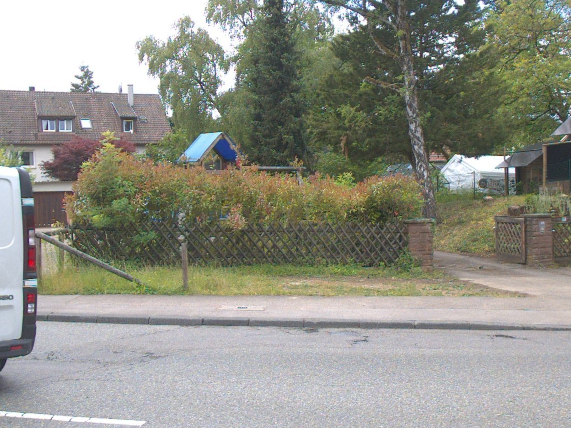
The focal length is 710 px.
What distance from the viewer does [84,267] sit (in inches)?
584

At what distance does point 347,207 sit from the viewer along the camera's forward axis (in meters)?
16.1

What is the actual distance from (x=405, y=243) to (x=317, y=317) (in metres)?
6.25

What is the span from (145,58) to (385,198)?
27.8 meters

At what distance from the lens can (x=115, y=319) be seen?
33.9 feet

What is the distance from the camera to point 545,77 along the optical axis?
2989 cm

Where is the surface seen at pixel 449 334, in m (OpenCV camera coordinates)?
(2.21, 1.56, 9.53)

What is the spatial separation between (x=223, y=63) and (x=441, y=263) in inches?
1033

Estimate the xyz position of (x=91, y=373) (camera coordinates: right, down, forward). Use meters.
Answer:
(-1.93, 1.52, 7.13)

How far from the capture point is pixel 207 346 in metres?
8.61

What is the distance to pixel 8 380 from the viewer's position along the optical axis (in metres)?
6.55

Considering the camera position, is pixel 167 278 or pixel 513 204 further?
pixel 513 204

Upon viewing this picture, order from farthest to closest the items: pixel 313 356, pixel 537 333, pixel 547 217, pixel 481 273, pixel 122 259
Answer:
1. pixel 547 217
2. pixel 481 273
3. pixel 122 259
4. pixel 537 333
5. pixel 313 356

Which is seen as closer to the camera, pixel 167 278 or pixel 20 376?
pixel 20 376

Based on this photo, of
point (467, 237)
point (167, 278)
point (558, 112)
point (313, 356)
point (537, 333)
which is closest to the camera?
point (313, 356)

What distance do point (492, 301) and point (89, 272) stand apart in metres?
7.43

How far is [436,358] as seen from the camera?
7.74 meters

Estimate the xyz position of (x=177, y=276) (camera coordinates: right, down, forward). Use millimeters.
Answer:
(-1974, 1096, 13080)

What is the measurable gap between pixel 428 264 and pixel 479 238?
5.00 meters

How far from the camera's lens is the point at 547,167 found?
966 inches

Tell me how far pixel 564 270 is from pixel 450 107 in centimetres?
811

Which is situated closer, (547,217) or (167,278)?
(167,278)

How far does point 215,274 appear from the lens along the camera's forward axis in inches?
546
